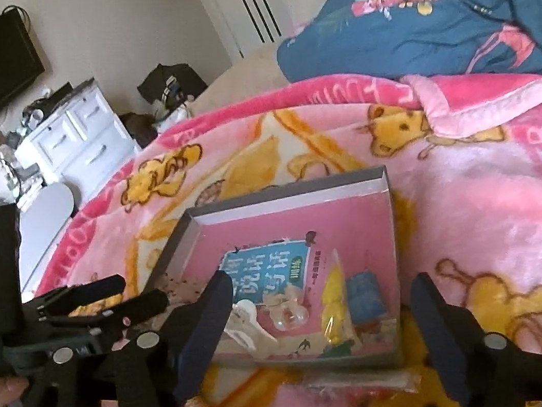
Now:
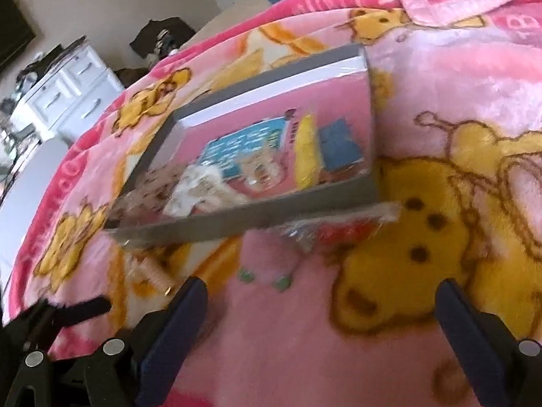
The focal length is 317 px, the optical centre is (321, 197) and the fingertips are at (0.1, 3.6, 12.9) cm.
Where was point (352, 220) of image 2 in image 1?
[377, 387]
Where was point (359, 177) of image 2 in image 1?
[385, 346]
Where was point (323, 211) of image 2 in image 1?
[349, 372]
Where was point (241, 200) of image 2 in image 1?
[270, 341]
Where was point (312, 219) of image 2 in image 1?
[340, 382]
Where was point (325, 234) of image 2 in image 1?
[352, 393]
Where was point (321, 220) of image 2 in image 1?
[349, 384]
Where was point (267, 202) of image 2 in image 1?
[297, 361]
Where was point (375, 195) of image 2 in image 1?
[399, 360]
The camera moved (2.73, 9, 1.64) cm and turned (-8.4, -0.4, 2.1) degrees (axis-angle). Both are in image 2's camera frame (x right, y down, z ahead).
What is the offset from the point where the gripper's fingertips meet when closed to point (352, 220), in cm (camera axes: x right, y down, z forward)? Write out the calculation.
In image 1: (377, 387)
Lens distortion: too large to triangulate
Depth by eye ≈ 19.4 cm
Right of the camera = (x - centre x) · depth / focal length = (352 - 321) · 19.4 / 317 = 1.9 cm
Down from the camera = (y - centre y) · depth / focal length = (220 - 197) · 19.4 / 317 = 1.4 cm
From the fingertips = (right, down, depth) - fingertips = (1.9, 1.4, 19.4) - (0.1, 3.6, 12.9) = (1.8, -2.2, 6.5) cm
Between the fingers? no
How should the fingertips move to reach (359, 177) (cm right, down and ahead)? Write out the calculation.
In image 1: (385, 346)
Lens distortion: too large to triangulate
Depth by eye ≈ 20.2 cm
Right of the camera = (x - centre x) · depth / focal length = (359 - 321) · 20.2 / 317 = 2.4 cm
Down from the camera = (y - centre y) · depth / focal length = (177 - 197) · 20.2 / 317 = -1.3 cm
From the fingertips = (right, down, depth) - fingertips = (2.4, -1.3, 20.2) - (0.1, 3.6, 12.9) = (2.3, -4.9, 7.3) cm
Between the fingers? no
